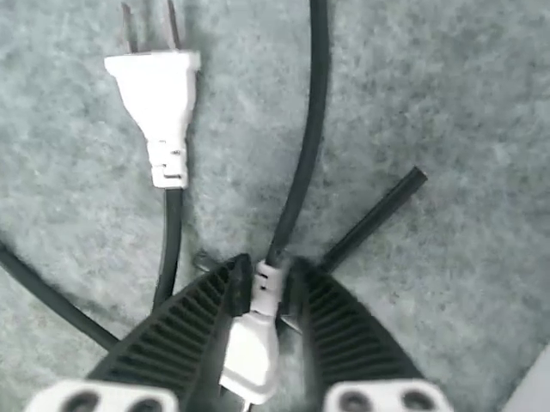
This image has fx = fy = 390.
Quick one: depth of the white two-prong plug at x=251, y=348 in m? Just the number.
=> 0.117
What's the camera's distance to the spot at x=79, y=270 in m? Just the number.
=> 0.133
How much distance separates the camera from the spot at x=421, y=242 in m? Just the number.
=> 0.122
